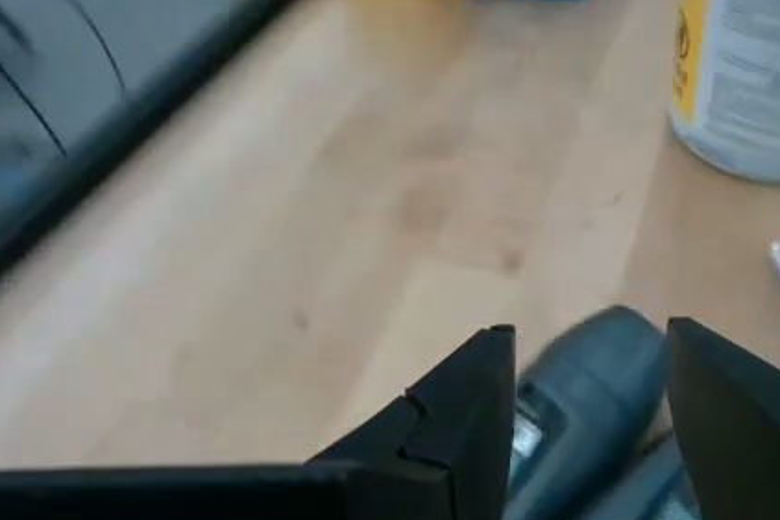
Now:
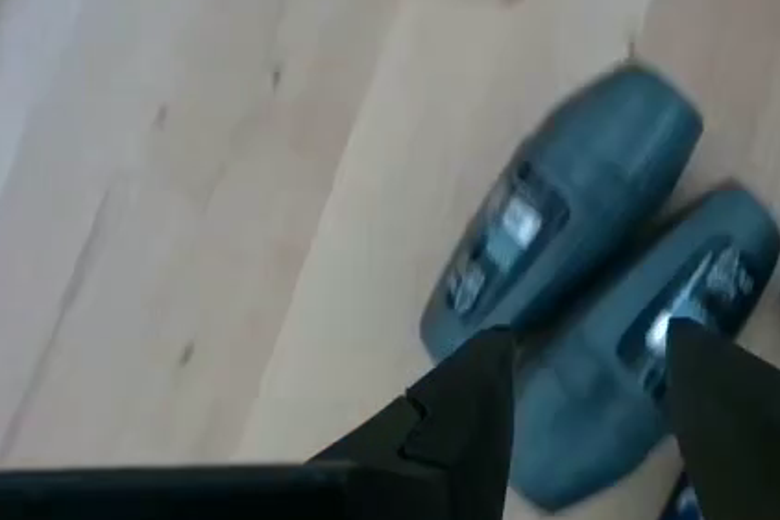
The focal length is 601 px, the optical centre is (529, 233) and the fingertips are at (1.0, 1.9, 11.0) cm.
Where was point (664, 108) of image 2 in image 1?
[645, 339]
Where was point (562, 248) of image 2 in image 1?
[563, 454]
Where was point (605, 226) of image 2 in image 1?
[599, 438]
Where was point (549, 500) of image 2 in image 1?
out of view
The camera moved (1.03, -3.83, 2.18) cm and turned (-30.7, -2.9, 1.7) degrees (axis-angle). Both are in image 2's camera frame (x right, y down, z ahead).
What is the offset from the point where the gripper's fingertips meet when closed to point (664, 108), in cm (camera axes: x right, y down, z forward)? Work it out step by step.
In image 1: (645, 339)
Lens distortion: small
Without the rotation = (645, 339) rotated by (30.7, 2.9, -1.7) degrees = (683, 1)
Parallax in y = 1 - 108 = -107 px
Pixels from centre = 1 - 233 = -232 px
Depth = (focal length * move down - pixels from centre * move ahead) / parallax = (601 * (-3.83) - (-232) * 2.18) / (-107) = (-2301.83 - (-505.76)) / (-107) = -1796.07 / (-107) = 16.8 cm
Right of the camera = (x - centre x) * depth / focal length = (664 - 529) * 16.8 / 601 = 3.8 cm
Down from the camera = (y - centre y) * depth / focal length = (108 - 233) * 16.8 / 601 = -3.5 cm
Offset = (right, down, depth) - fingertips = (3.8, -3.5, 16.8) - (1.0, 1.9, 11.0) = (2.8, -5.4, 5.8) cm
Between the fingers? no
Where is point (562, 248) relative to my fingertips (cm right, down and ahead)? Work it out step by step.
In image 1: (563, 454)
Lens distortion: small
Without the rotation = (563, 454) rotated by (30.7, 2.9, -1.7) degrees = (594, 120)
Parallax in y = 120 - 248 = -128 px
Pixels from centre = 120 - 233 = -113 px
Depth = (focal length * move down - pixels from centre * move ahead) / parallax = (601 * (-3.83) - (-113) * 2.18) / (-128) = (-2301.83 - (-246.34)) / (-128) = -2055.49 / (-128) = 16.1 cm
Right of the camera = (x - centre x) * depth / focal length = (562 - 529) * 16.1 / 601 = 0.9 cm
Down from the camera = (y - centre y) * depth / focal length = (248 - 233) * 16.1 / 601 = 0.4 cm
Offset = (right, down, depth) - fingertips = (0.9, 0.4, 16.1) - (1.0, 1.9, 11.0) = (-0.1, -1.5, 5.1) cm
Between the fingers? no
